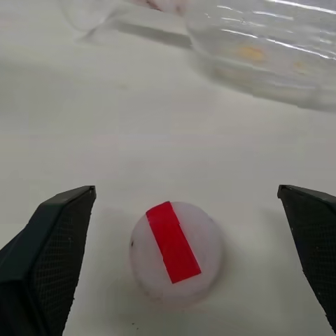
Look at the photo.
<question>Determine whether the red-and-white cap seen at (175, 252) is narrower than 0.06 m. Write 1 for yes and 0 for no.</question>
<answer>1</answer>
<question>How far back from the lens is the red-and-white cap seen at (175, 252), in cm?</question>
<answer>9.6 cm</answer>
